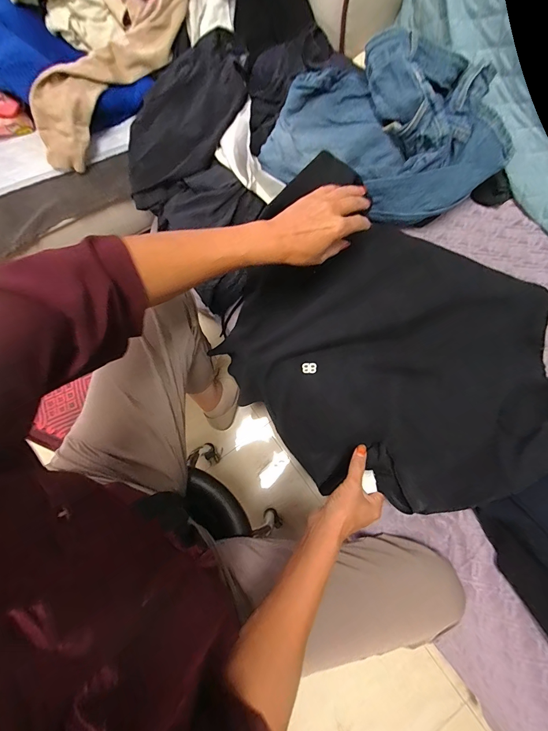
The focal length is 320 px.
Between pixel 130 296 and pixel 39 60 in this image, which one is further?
pixel 39 60

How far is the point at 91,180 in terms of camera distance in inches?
25.24

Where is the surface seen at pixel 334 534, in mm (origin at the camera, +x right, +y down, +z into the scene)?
(74, 208, 399)

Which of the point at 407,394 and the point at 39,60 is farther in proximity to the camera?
the point at 39,60

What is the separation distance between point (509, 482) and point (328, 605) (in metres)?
0.301

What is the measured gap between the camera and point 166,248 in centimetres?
33.2

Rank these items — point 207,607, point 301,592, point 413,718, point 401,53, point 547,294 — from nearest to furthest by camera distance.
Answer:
point 207,607, point 301,592, point 401,53, point 547,294, point 413,718

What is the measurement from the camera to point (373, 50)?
1.496 ft

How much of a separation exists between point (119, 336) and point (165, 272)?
0.279 feet

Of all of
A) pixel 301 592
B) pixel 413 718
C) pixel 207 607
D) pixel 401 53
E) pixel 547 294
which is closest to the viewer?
pixel 207 607

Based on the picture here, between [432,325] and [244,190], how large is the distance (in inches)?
15.27

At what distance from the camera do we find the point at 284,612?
358 millimetres

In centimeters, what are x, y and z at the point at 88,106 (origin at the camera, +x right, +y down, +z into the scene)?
(-33.1, -46.3, 58.0)

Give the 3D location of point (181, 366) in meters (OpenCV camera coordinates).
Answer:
(-0.154, 0.002, 0.543)

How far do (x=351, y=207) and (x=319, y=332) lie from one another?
0.195 metres

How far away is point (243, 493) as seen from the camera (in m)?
0.895

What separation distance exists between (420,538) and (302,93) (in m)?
0.729

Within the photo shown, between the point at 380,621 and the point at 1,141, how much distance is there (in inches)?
42.05

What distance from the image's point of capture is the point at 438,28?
0.556m

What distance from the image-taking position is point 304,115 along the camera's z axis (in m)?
0.529

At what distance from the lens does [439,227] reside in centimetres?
59.0

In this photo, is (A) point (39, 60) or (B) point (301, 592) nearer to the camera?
(B) point (301, 592)

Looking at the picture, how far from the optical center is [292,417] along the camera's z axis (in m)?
0.576
